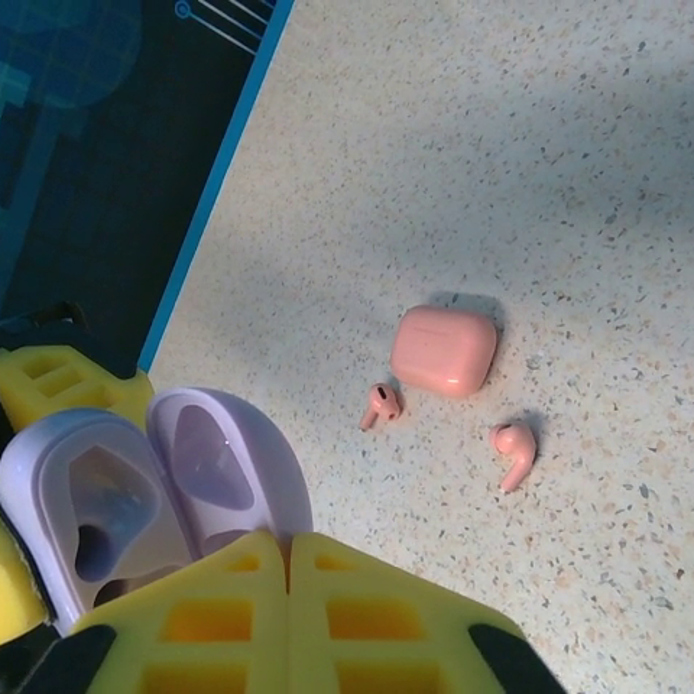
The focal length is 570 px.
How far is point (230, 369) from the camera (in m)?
0.506
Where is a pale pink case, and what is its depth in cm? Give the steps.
Location: (444, 347)
Edge pixels: (432, 390), (455, 309)
Apparent size = √((455 - 432)² + (390 - 309)²) = 84 px
Real size ≈ 4.2 cm
Depth = focal length × real size / apparent size = 570 × 4.2 / 84 = 28.5 cm
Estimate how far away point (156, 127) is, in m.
0.659
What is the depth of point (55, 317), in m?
0.178
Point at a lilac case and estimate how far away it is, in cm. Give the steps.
Location: (113, 506)
Edge pixels: (23, 539), (279, 431)
Apparent size = √((279 - 23)² + (539 - 431)²) = 278 px
Real size ≈ 4.3 cm
Depth = focal length × real size / apparent size = 570 × 4.3 / 278 = 8.8 cm
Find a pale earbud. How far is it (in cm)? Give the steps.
Location: (512, 440)
Edge pixels: (509, 424), (521, 479)
Apparent size = √((521 - 509)² + (479 - 424)²) = 56 px
Real size ≈ 2.5 cm
Depth = focal length × real size / apparent size = 570 × 2.5 / 56 = 25.4 cm
